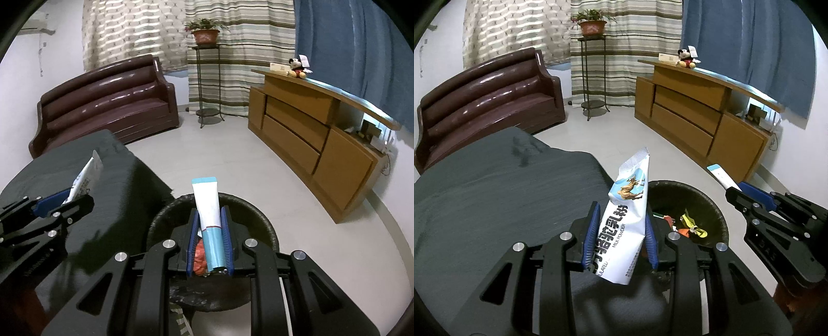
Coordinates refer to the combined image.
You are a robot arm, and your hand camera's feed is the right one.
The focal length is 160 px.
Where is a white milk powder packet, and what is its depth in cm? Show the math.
Position in the image: (626, 222)
Edge pixels: (605, 208), (645, 220)
Span in the image = √((645 − 605)² + (220 − 208)²) = 42 px
Physical span ≈ 2.7 cm
Distance from the camera = focal length × physical span ÷ span in the image = 160 × 2.7 ÷ 42 = 10.3 cm
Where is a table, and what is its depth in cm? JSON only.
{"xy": [504, 194], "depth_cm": 19.0}
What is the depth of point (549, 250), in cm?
6.3
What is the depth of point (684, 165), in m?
1.125
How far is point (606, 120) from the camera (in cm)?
168.0
